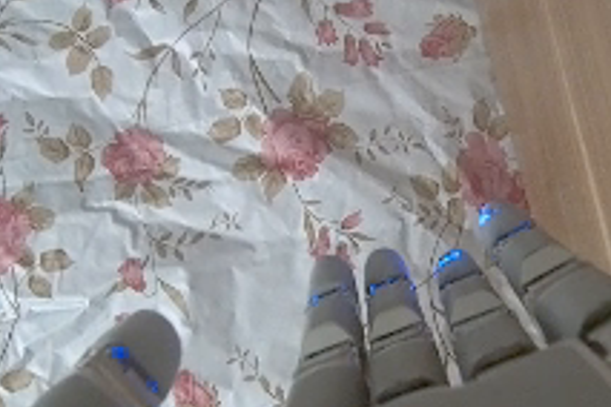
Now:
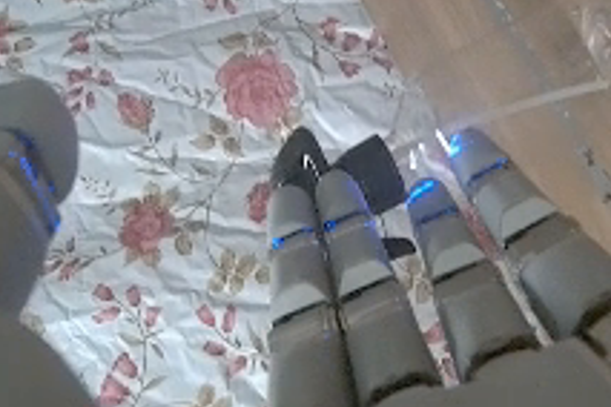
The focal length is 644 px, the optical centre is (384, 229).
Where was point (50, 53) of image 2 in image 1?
out of view
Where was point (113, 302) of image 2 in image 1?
out of view
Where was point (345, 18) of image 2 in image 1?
out of view
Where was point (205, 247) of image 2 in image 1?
out of view
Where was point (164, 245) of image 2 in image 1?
out of view
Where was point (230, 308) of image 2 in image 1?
out of view
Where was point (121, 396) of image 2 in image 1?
out of view
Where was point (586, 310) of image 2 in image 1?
on the gripper
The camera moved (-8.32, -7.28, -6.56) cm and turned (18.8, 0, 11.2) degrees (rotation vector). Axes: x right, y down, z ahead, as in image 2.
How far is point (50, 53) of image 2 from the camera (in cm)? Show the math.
In image 1: out of view, so can't triangulate
Depth by eye ≈ 68.6 cm
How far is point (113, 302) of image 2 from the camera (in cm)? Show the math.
In image 1: out of view, so can't triangulate
Depth by eye ≈ 60.2 cm
